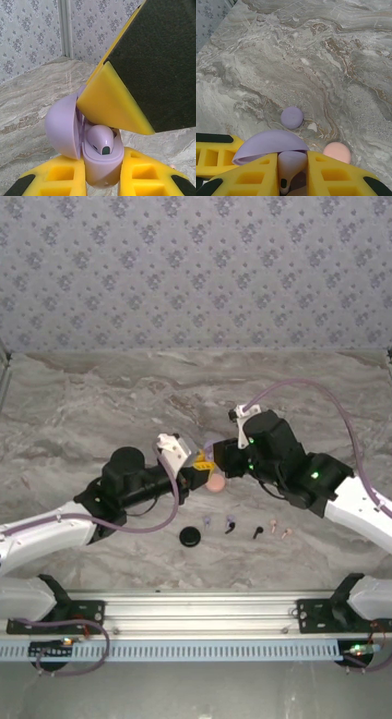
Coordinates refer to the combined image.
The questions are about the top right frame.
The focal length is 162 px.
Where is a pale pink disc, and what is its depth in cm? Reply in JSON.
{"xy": [337, 152], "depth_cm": 28.5}
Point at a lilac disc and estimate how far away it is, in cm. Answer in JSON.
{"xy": [292, 117], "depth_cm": 34.3}
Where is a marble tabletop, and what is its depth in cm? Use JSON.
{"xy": [356, 83], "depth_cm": 35.2}
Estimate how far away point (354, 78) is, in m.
0.36
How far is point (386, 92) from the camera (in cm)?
32.2
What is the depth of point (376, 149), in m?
0.28
